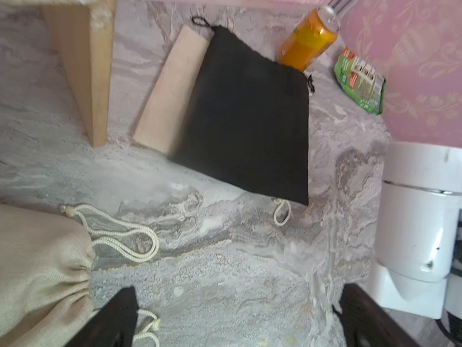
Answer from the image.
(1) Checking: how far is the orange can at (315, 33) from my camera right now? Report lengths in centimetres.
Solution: 42.5
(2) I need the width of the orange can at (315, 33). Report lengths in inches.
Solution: 2.4
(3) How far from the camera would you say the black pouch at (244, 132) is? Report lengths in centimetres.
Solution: 38.9
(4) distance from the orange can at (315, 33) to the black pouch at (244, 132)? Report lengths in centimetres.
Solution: 20.0
